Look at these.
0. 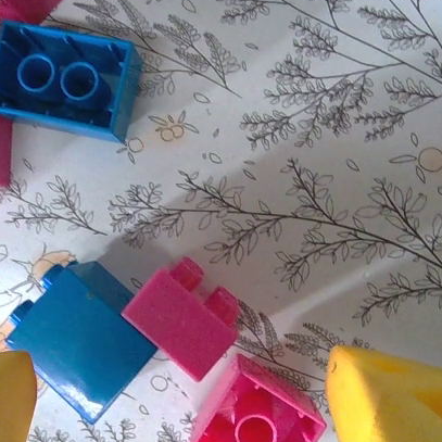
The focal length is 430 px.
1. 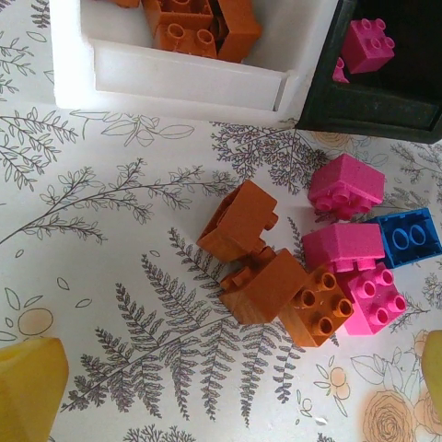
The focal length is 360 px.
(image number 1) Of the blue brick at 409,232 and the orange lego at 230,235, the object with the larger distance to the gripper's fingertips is the blue brick.
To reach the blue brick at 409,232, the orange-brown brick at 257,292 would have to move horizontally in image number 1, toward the right.
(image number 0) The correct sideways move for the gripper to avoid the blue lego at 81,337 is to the right.
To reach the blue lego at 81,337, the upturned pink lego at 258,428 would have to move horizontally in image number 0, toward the left.
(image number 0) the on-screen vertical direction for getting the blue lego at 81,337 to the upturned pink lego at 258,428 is down
